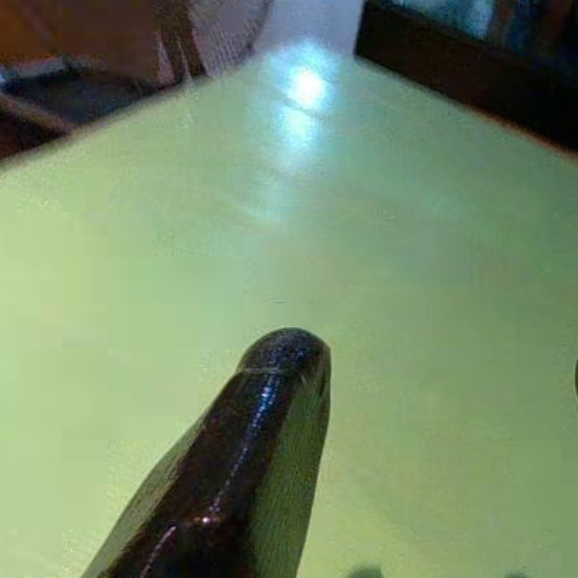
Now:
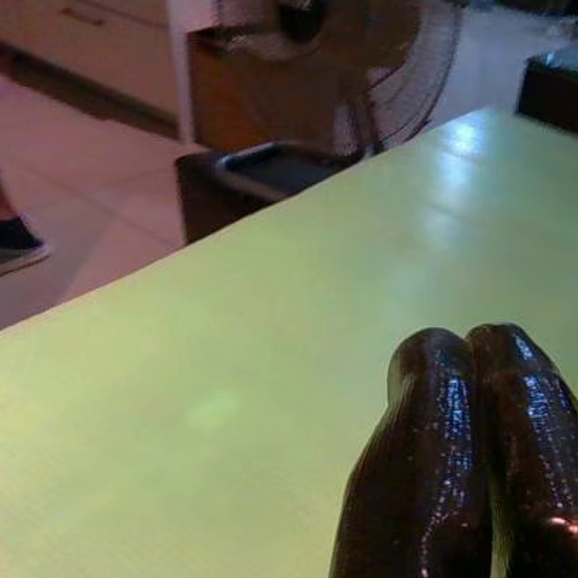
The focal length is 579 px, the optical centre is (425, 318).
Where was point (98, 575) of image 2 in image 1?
out of view
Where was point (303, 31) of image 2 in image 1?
out of view
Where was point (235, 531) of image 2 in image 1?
out of view
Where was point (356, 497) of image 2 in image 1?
on the gripper
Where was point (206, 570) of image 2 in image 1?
out of view
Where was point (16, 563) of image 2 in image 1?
out of view
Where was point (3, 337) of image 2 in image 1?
out of view
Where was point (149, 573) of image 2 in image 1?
out of view
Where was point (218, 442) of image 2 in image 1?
out of view
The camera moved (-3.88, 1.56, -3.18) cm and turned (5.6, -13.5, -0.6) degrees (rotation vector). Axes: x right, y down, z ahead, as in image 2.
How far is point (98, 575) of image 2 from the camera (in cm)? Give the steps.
In image 1: out of view, so can't triangulate
Depth by eye ~ 19.7 cm
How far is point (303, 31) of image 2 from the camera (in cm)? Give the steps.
In image 1: out of view, so can't triangulate
Depth by eye ~ 75.6 cm
